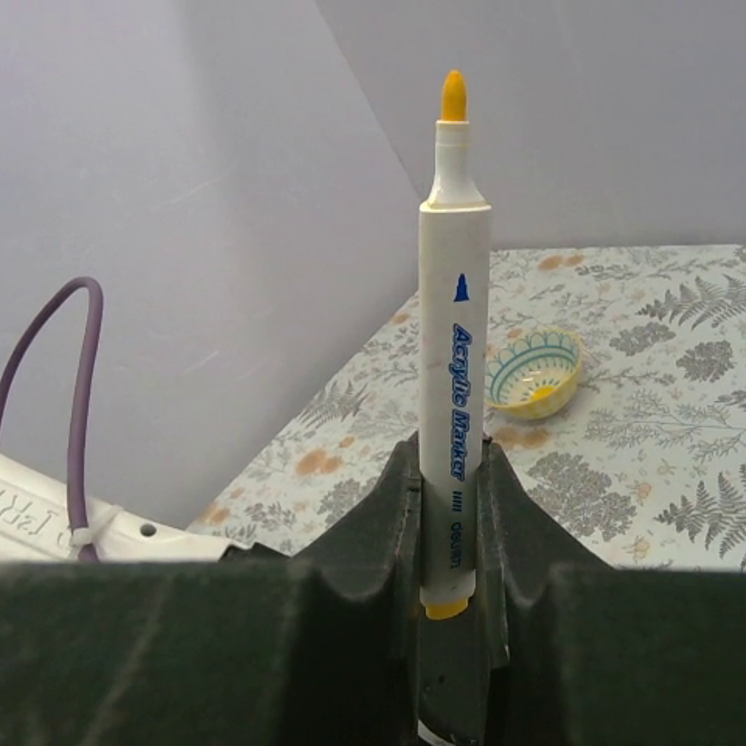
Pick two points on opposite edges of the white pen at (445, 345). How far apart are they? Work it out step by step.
Real size: about 1.2 cm
Edge pixels: (422, 345), (486, 346)
Apparent size = sqrt((486 - 422)^2 + (346 - 345)^2) = 64 px
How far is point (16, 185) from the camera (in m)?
0.672
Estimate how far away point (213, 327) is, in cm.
85.1
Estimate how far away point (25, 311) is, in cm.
69.5
